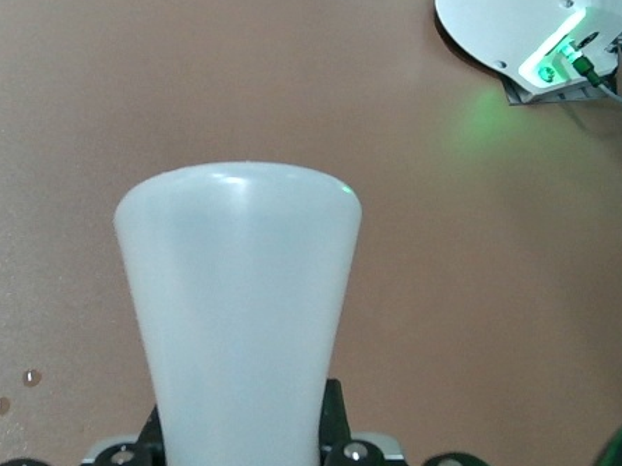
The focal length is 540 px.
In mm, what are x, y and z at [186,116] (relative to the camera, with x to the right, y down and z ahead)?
(-93, -87, 396)

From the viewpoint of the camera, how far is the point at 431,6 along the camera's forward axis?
56.8 centimetres

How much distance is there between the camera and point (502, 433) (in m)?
0.363

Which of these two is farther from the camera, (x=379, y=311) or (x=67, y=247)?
(x=379, y=311)

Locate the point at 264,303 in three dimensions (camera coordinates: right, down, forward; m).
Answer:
(-0.011, 0.016, 0.125)

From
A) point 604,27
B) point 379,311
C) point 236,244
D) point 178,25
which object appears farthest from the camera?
point 604,27

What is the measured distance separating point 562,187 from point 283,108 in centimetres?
26.7

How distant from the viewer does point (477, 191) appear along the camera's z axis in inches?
18.15

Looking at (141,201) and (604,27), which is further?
(604,27)

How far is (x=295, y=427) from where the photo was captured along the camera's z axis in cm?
12.5

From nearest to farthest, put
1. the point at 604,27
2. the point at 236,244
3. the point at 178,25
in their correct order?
the point at 236,244 < the point at 178,25 < the point at 604,27

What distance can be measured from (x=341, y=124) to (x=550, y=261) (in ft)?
0.669

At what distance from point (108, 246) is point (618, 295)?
404mm

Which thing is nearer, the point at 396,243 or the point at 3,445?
the point at 3,445

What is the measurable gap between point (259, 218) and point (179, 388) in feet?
0.145

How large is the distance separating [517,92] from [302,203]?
48.4cm

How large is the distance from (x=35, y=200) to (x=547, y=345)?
0.370 m

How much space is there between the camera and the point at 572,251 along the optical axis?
46.5 cm

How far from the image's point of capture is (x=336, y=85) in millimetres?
464

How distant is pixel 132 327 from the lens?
1.028 ft

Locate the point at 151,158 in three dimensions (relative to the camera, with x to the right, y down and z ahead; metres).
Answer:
(-0.111, -0.052, 0.369)

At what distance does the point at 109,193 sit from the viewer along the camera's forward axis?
1.138ft

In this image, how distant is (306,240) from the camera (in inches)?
5.13
